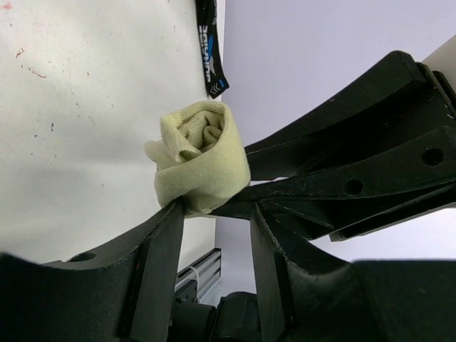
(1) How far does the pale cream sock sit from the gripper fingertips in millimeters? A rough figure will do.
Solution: Around 43 millimeters
